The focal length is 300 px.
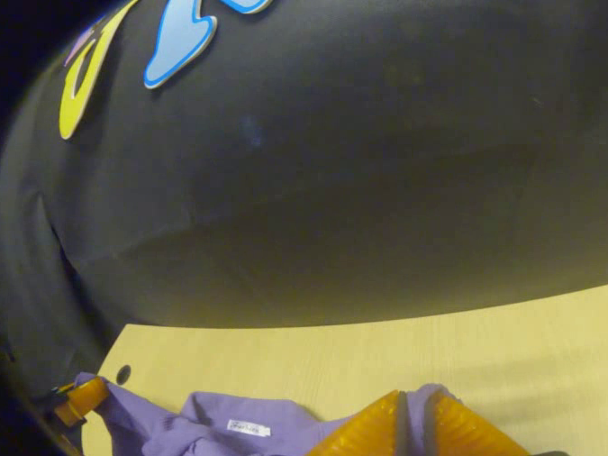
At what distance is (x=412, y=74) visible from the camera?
15.8cm

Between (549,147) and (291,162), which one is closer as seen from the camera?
(549,147)

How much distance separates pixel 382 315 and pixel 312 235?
0.129m

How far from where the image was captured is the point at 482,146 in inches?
6.52

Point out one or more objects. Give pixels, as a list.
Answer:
- garment (195, 451)

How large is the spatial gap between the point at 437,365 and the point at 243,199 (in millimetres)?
248

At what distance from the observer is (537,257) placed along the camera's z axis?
192mm

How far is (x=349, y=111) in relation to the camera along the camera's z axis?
0.622ft

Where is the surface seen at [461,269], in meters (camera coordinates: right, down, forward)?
(0.139, 0.041, 0.227)

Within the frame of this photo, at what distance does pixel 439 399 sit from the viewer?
102mm

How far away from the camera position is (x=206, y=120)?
0.795 ft

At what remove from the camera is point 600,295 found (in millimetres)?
170

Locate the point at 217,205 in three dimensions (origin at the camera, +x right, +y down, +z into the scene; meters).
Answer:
(-0.090, -0.026, 0.288)

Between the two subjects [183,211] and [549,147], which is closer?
[549,147]

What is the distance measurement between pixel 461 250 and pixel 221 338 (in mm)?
354

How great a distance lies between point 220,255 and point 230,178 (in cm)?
10.8

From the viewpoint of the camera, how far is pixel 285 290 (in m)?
0.319

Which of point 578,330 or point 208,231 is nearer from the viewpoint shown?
point 578,330
